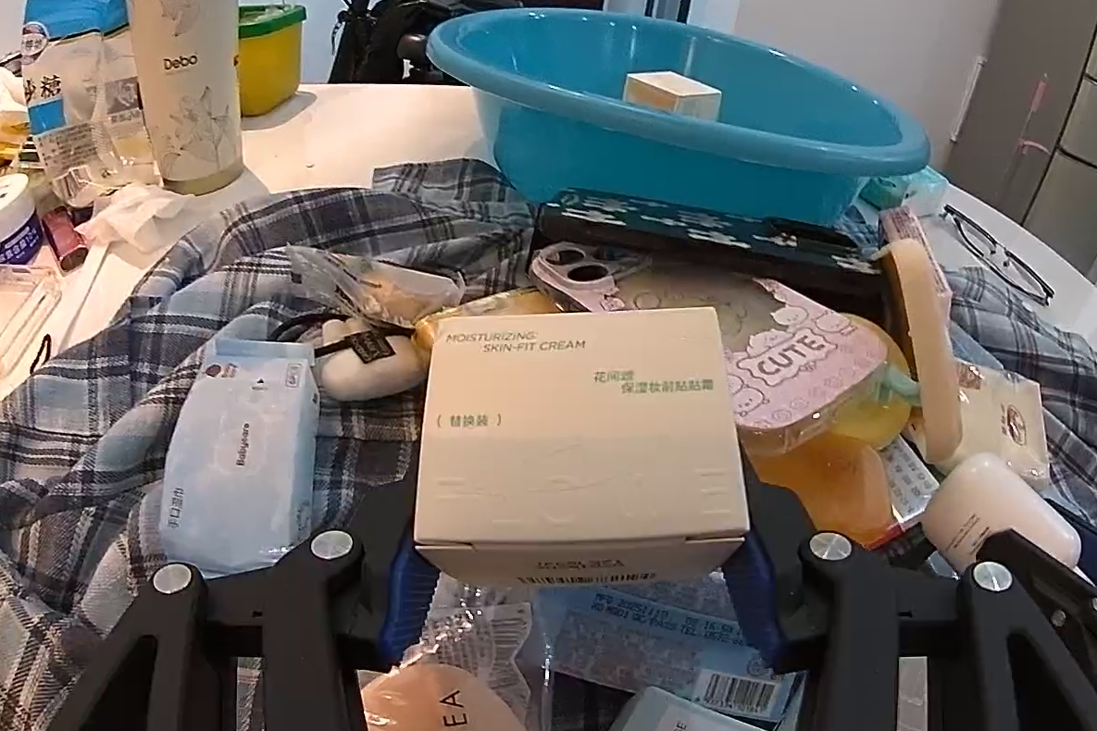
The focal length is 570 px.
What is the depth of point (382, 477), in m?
0.18
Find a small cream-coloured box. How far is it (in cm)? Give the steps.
Position in the image: (579, 450)
Edges: (420, 454), (737, 442)
Span in the image = √((737 - 420)² + (454 - 442)²) = 317 px
Real span ≈ 5.0 cm
Depth = focal length × real span / span in the image = 570 × 5.0 / 317 = 9.0 cm
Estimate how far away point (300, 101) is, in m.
0.47
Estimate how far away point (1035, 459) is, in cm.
19.5
